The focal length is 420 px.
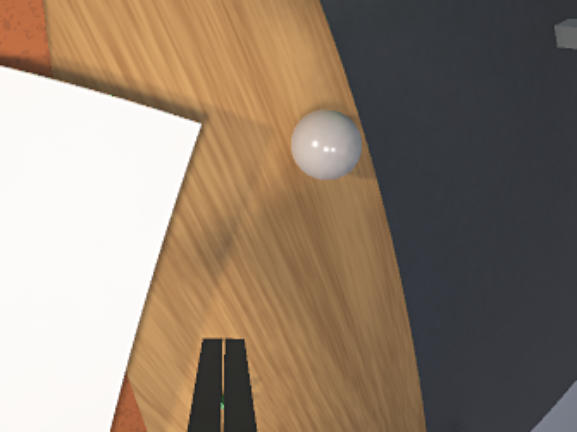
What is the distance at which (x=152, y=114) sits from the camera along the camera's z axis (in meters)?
0.20

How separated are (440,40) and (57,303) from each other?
159.6 centimetres

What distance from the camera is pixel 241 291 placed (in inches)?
11.16

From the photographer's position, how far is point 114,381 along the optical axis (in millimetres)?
233

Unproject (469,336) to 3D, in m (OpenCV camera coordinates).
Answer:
(1.036, 0.664, 2.194)

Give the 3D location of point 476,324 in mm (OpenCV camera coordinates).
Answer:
(1069, 594, 2186)

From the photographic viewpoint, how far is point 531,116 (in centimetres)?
186.1

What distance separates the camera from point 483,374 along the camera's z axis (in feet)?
8.13

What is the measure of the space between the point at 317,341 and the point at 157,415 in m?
0.14

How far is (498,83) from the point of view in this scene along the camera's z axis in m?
1.67

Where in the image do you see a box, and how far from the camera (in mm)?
(40, 260), 192 mm

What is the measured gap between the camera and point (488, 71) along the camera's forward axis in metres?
1.62

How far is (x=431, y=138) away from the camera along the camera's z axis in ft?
5.14

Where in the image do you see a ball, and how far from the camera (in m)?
[326, 145], 0.232 m
